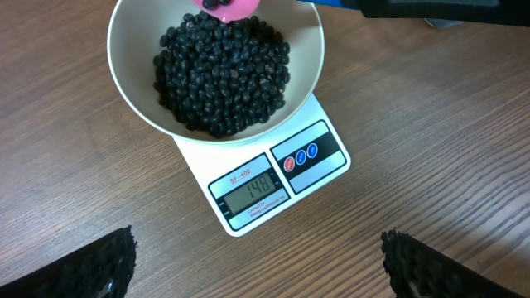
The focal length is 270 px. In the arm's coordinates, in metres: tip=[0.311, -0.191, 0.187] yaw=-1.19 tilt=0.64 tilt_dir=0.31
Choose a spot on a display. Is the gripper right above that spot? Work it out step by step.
Display: pixel (249, 194)
Going straight down, the gripper lands at: (254, 215)
Offset right in the picture ≈ -0.005 m
Offset up in the picture ≈ 0.022 m
Picture right, in the arm's axes = (cos(yaw), sin(yaw)) = (cos(-1.19), sin(-1.19)) = (0.372, -0.928)
Picture up, in the arm's axes = (-sin(yaw), cos(yaw)) = (0.928, 0.372)
Move = offset right × picture right + offset up × picture up = -0.005 × (0.372, -0.928) + 0.022 × (0.928, 0.372) = (0.019, 0.013) m
Goal = tip + move = (0.311, -0.191) + (0.019, 0.013) = (0.330, -0.178) m
Distance to move = √(0.019² + 0.013²) = 0.023 m
Lined up (within 0.02 m)? 0.023 ≥ 0.02, so no
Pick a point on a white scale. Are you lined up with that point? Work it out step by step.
White scale: pixel (267, 172)
Going straight down, the gripper lands at: (254, 215)
Offset right in the picture ≈ 0.013 m
Offset up in the picture ≈ 0.043 m
Picture right, in the arm's axes = (cos(yaw), sin(yaw)) = (cos(-1.19), sin(-1.19)) = (0.372, -0.928)
Picture up, in the arm's axes = (-sin(yaw), cos(yaw)) = (0.928, 0.372)
Move = offset right × picture right + offset up × picture up = 0.013 × (0.372, -0.928) + 0.043 × (0.928, 0.372) = (0.045, 0.004) m
Goal = tip + move = (0.311, -0.191) + (0.045, 0.004) = (0.356, -0.187) m
Distance to move = √(0.045² + 0.004²) = 0.045 m
Lined up (within 0.02 m)? 0.045 ≥ 0.02, so no
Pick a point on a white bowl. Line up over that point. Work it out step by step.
White bowl: pixel (142, 19)
Going straight down, the gripper lands at: (254, 215)
Offset right in the picture ≈ -0.102 m
Offset up in the picture ≈ 0.168 m
Picture right, in the arm's axes = (cos(yaw), sin(yaw)) = (cos(-1.19), sin(-1.19)) = (0.372, -0.928)
Picture up, in the arm's axes = (-sin(yaw), cos(yaw)) = (0.928, 0.372)
Move = offset right × picture right + offset up × picture up = -0.102 × (0.372, -0.928) + 0.168 × (0.928, 0.372) = (0.118, 0.157) m
Goal = tip + move = (0.311, -0.191) + (0.118, 0.157) = (0.429, -0.034) m
Distance to move = √(0.118² + 0.157²) = 0.196 m
Lined up already (within 0.02 m)? 0.196 ≥ 0.02, so no
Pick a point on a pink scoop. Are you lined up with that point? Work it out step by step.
Pink scoop: pixel (224, 12)
Going straight down, the gripper lands at: (254, 215)
Offset right in the picture ≈ -0.027 m
Offset up in the picture ≈ 0.151 m
Picture right, in the arm's axes = (cos(yaw), sin(yaw)) = (cos(-1.19), sin(-1.19)) = (0.372, -0.928)
Picture up, in the arm's axes = (-sin(yaw), cos(yaw)) = (0.928, 0.372)
Move = offset right × picture right + offset up × picture up = -0.027 × (0.372, -0.928) + 0.151 × (0.928, 0.372) = (0.130, 0.081) m
Goal = tip + move = (0.311, -0.191) + (0.130, 0.081) = (0.441, -0.110) m
Distance to move = √(0.130² + 0.081²) = 0.153 m
Lined up (within 0.02 m)? 0.153 ≥ 0.02, so no
